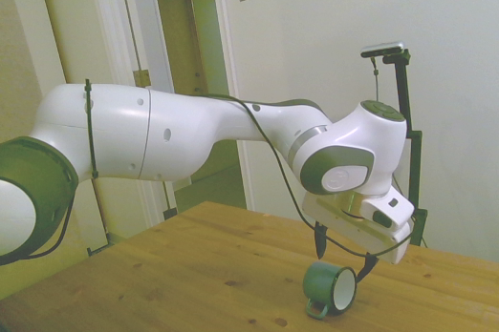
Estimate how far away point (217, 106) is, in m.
0.499
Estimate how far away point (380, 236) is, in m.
0.619
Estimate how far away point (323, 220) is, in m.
0.692
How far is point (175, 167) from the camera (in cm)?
42.4
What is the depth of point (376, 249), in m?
0.632
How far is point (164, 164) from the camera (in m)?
0.415
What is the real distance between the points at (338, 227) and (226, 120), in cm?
29.4
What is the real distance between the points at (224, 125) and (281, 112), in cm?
10.5
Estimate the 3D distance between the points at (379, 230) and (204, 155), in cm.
33.7
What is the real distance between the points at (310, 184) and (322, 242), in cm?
24.3
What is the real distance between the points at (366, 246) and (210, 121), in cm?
36.7
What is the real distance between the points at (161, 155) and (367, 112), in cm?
29.1
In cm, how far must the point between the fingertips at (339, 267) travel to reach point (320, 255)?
4.3
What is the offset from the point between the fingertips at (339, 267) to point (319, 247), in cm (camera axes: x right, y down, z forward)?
-3.9, -3.9, 0.3
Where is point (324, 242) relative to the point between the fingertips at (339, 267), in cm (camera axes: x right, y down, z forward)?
-3.1, -5.0, -0.8
